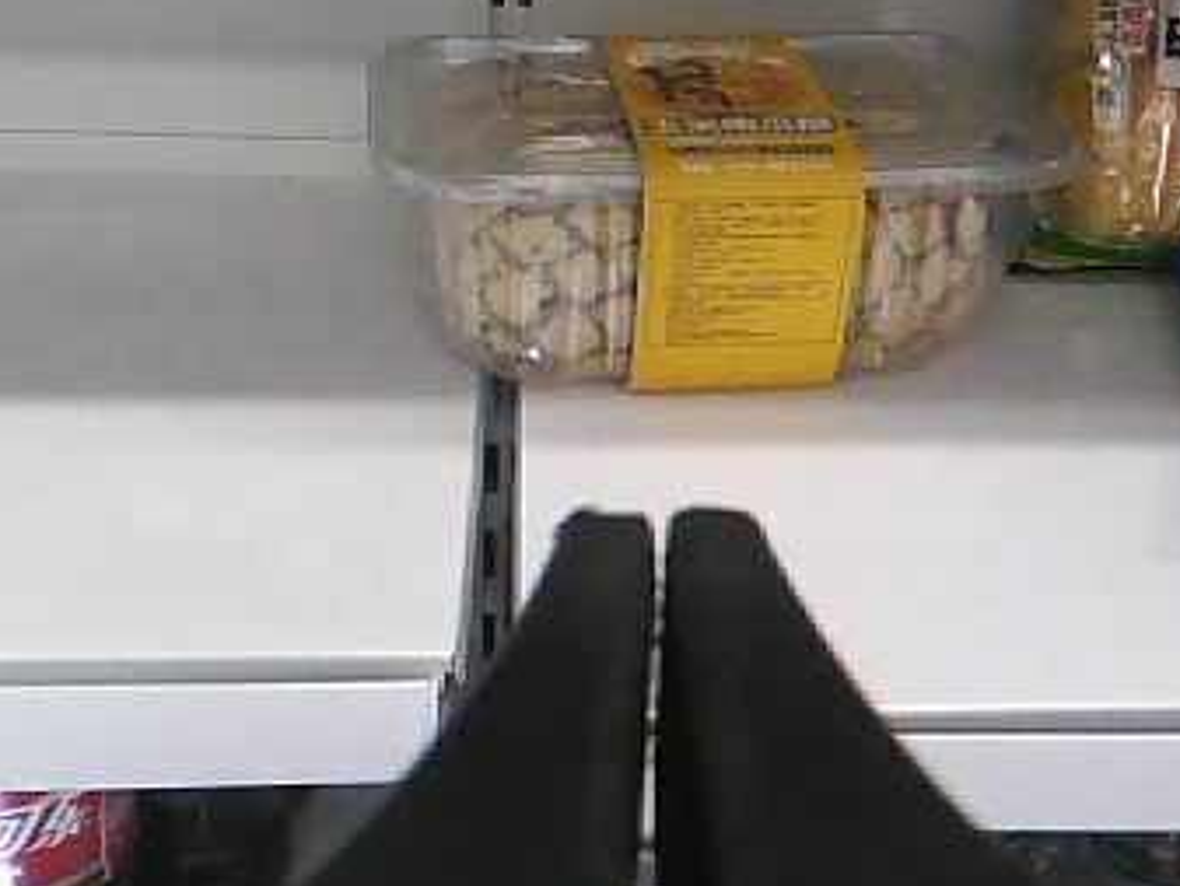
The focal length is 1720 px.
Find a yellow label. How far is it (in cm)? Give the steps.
Location: (754, 180)
Edges: (646, 215), (862, 197)
Span in the image = √((862 − 646)² + (215 − 197)²) = 217 px
Physical span ≈ 7.0 cm
Distance from the camera = focal length × physical span ÷ span in the image = 1720 × 7.0 ÷ 217 = 55.5 cm
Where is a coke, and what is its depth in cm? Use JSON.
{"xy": [22, 870], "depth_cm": 61.7}
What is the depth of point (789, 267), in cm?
56.4
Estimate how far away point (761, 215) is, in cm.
55.2
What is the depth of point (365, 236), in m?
0.711
